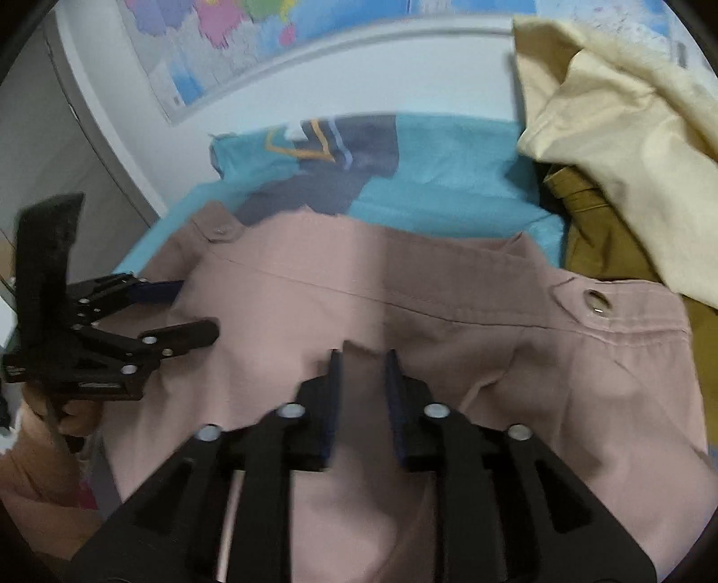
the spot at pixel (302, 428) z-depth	7cm.
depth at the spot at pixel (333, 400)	9cm.
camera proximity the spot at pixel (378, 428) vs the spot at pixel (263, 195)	The spot at pixel (378, 428).
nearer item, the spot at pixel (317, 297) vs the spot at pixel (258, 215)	The spot at pixel (317, 297).
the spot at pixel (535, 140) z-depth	14cm.
